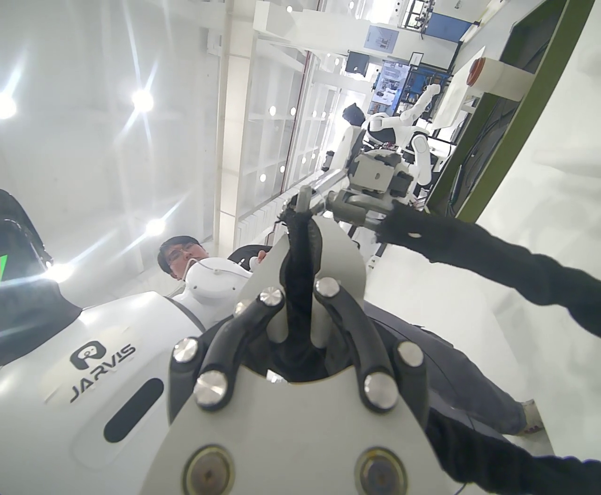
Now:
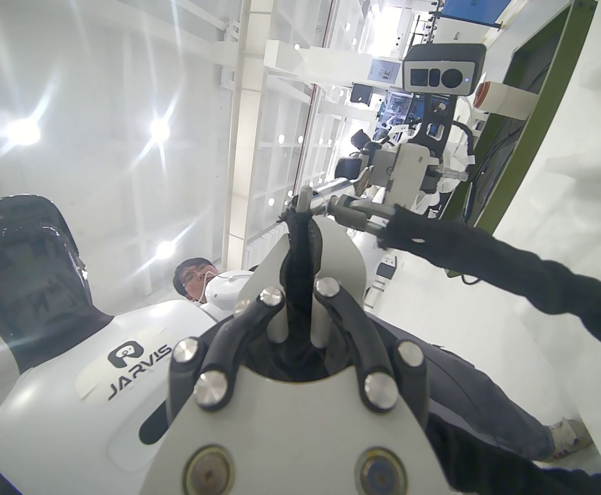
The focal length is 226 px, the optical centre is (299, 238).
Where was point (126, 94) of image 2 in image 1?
[104, 61]
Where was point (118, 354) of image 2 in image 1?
[80, 355]
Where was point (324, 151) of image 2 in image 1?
[318, 125]
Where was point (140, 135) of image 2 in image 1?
[123, 106]
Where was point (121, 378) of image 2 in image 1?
[83, 381]
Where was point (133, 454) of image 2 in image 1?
[98, 453]
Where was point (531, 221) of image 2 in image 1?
[514, 214]
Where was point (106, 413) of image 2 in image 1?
[68, 415]
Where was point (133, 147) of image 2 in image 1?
[114, 119]
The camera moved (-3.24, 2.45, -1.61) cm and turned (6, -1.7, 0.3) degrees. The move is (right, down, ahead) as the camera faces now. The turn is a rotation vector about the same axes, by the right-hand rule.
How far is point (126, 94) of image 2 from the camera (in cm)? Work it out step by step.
In image 1: (104, 61)
Lens distortion: too large to triangulate
Depth: about 320.1 cm
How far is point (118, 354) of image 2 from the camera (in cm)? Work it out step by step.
In image 1: (80, 355)
Lens distortion: too large to triangulate
Depth: about 23.6 cm
